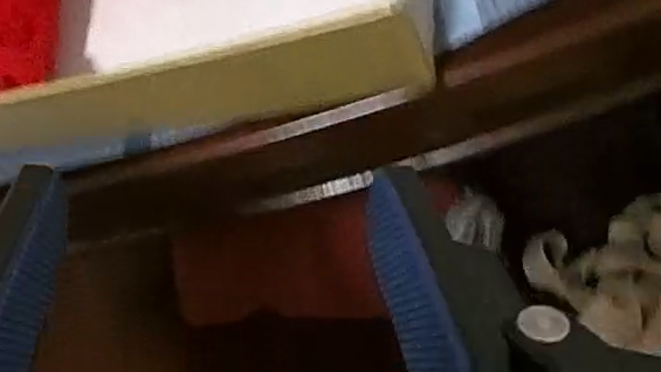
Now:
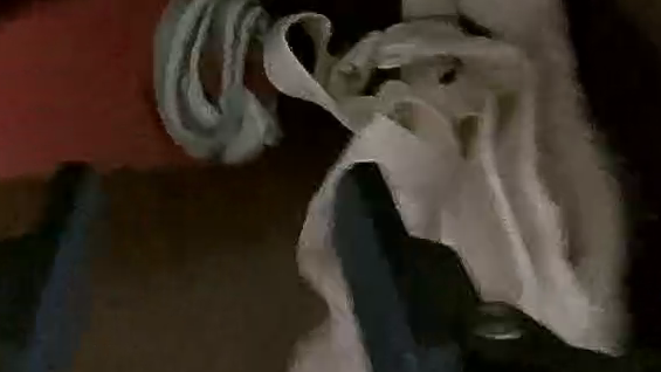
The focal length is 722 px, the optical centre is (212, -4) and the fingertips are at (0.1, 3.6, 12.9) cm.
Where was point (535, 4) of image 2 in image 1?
out of view
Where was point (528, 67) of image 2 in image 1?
out of view
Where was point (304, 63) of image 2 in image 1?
[551, 265]
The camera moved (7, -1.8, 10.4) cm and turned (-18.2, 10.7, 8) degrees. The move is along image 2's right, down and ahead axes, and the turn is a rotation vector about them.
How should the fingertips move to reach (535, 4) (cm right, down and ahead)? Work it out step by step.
In image 1: out of view, so can't triangulate
Depth: about 16.1 cm
Right of the camera: about 7.7 cm
Down from the camera: about 0.2 cm
From the fingertips = (right, down, depth) - fingertips = (7.7, 0.2, 16.1) - (0.1, 3.6, 12.9) = (7.6, -3.4, 3.2) cm
Is that point where the fingertips would close? no
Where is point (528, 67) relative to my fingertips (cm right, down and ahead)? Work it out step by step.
In image 1: out of view, so can't triangulate
Depth: about 15.3 cm
Right of the camera: about 7.2 cm
Down from the camera: about 1.6 cm
From the fingertips = (right, down, depth) - fingertips = (7.2, 1.6, 15.3) - (0.1, 3.6, 12.9) = (7.1, -2.0, 2.4) cm
Is that point where the fingertips would close? no
